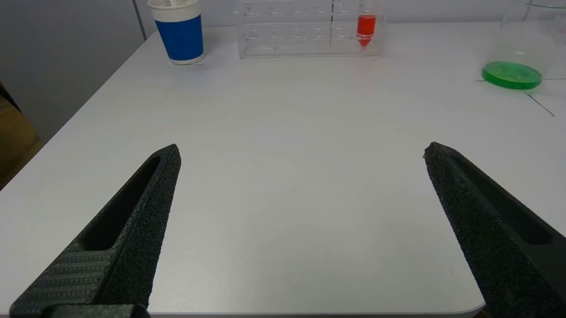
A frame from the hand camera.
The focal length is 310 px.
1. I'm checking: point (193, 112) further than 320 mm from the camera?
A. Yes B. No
A
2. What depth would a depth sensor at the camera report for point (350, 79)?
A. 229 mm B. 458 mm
B
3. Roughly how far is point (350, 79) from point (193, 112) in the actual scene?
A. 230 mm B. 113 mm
A
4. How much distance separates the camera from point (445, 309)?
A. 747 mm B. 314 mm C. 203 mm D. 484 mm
C
